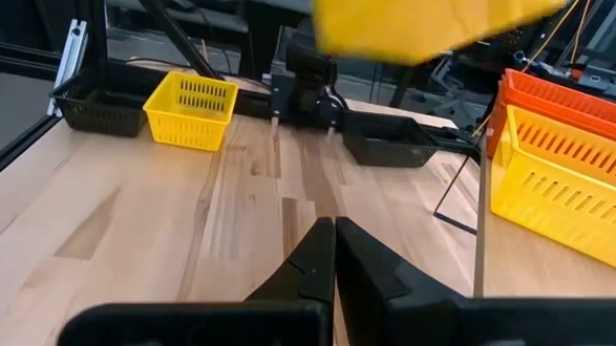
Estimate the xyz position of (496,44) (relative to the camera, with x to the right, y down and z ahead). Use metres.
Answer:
(1.229, -0.837, 2.202)

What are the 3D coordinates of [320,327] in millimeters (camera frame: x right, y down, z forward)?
(1, 16, 35)

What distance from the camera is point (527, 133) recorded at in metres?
0.309

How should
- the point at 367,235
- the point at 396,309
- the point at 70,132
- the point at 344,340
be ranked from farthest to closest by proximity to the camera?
the point at 70,132 > the point at 344,340 > the point at 367,235 > the point at 396,309

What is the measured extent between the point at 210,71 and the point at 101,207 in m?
0.337

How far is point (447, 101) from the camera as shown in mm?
3493

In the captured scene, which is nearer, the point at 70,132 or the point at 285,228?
the point at 285,228

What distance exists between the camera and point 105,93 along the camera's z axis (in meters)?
0.568

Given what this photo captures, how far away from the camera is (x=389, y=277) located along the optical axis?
0.067 meters

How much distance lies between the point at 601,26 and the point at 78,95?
15.380 feet

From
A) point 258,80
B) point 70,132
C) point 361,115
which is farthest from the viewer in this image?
point 258,80

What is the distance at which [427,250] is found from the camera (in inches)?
17.25

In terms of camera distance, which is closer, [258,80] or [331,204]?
[331,204]

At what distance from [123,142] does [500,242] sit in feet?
1.550

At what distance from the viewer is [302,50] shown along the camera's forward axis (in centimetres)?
55.5

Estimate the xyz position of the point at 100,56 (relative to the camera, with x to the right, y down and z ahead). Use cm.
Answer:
(-34.3, -19.3, 55.9)

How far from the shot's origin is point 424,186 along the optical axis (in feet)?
1.862

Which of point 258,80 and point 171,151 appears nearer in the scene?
point 171,151

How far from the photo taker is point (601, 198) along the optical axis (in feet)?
0.701

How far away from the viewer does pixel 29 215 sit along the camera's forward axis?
1.113 ft

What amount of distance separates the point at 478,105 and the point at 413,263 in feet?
11.641

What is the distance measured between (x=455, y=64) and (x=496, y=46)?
0.863 ft

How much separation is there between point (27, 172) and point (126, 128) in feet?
0.417
